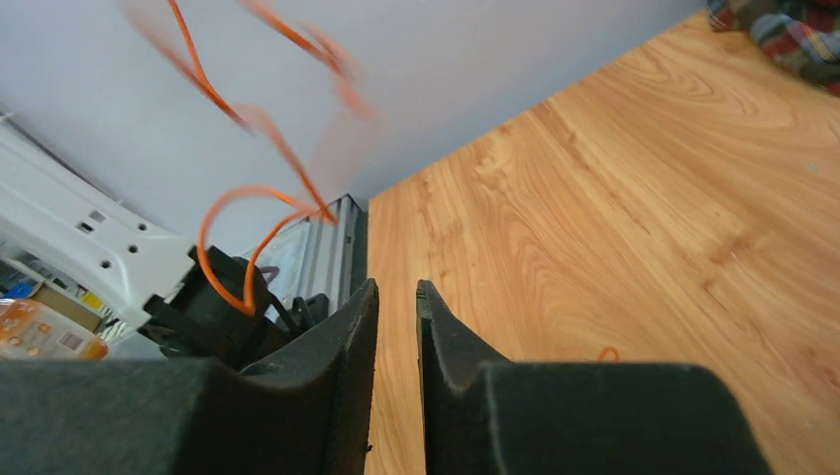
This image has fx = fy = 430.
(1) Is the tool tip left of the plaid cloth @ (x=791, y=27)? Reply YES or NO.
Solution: YES
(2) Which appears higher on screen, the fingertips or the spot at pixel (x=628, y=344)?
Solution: the fingertips
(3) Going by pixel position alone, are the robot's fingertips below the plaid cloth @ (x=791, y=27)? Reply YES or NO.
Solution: YES
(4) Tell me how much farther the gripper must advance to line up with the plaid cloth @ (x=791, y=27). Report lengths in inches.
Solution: 10.3
